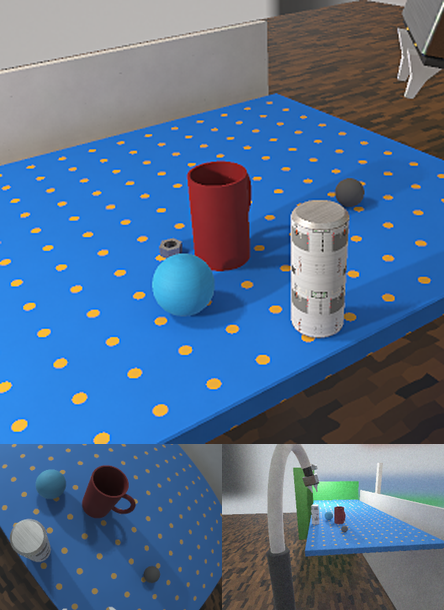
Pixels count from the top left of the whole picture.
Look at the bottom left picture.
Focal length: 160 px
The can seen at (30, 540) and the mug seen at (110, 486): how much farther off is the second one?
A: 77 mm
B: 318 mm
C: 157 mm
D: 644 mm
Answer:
C: 157 mm
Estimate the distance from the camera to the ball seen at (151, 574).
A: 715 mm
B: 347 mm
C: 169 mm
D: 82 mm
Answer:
B: 347 mm
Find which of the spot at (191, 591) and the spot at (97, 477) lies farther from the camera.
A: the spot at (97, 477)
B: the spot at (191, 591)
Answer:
B: the spot at (191, 591)
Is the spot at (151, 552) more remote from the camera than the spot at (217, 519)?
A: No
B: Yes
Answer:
A: No
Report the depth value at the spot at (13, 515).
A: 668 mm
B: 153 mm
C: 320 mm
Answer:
C: 320 mm
